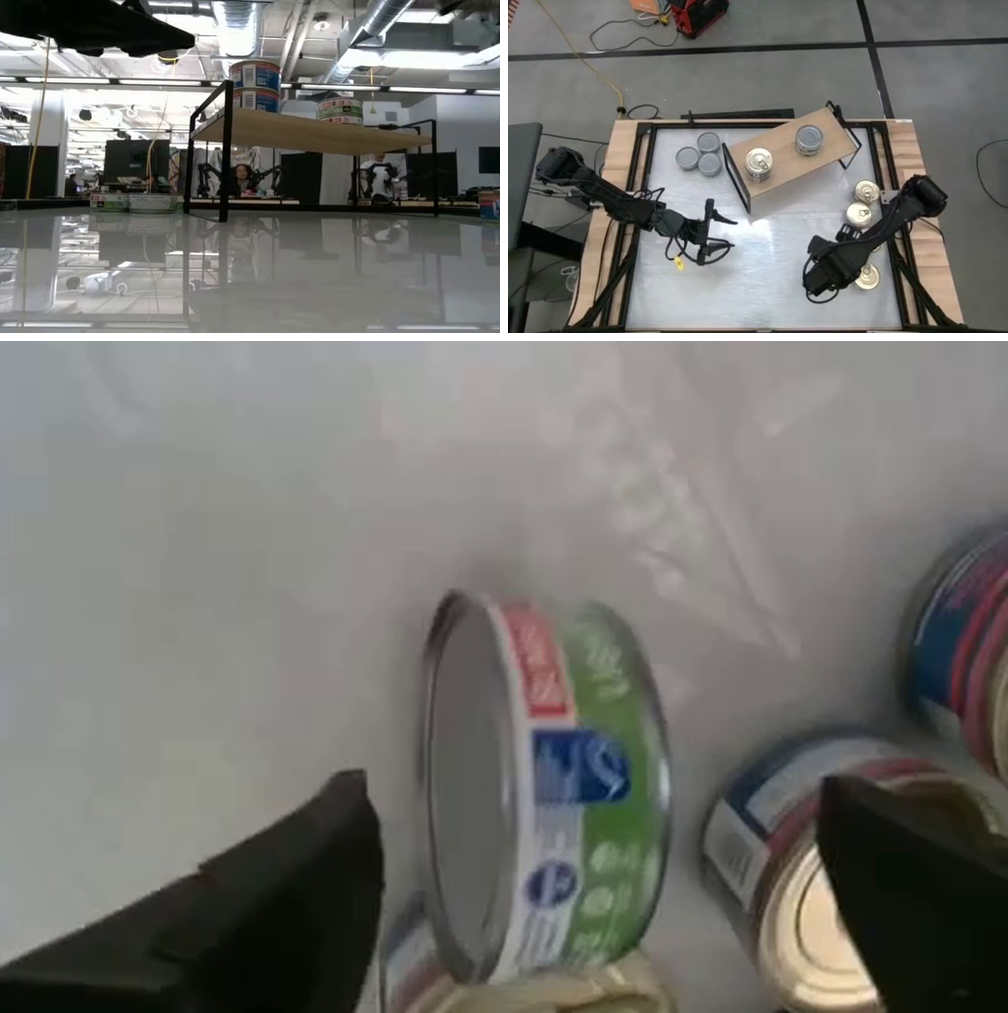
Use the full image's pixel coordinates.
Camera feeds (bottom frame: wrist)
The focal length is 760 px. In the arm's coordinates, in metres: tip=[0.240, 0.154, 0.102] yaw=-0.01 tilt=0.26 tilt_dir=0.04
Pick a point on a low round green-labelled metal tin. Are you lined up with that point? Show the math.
Low round green-labelled metal tin: at (542, 790)
Where the gripper would land: (566, 733)
Error right in the image: about -0.005 m
Error up in the image: about -0.008 m
Image right, in the arm's axes = (cos(yaw), sin(yaw)) = (cos(-0.01), sin(-0.01)) = (1.000, -0.010)
Image up, in the arm's axes = (-sin(yaw), cos(yaw)) = (0.010, 1.000)
Move = error right * image right + error up * image up = -0.005 * (1.000, -0.010) + (-0.008) * (0.010, 1.000) = (-0.005, -0.008) m
Target = tip + move = (0.240, 0.154) + (-0.005, -0.008) = (0.235, 0.146) m
Distance to move = sqrt((-0.005)^2 + (-0.008)^2) = 0.009 m
Lined up (within 0.02 m)? 0.009 < 0.02, so yes
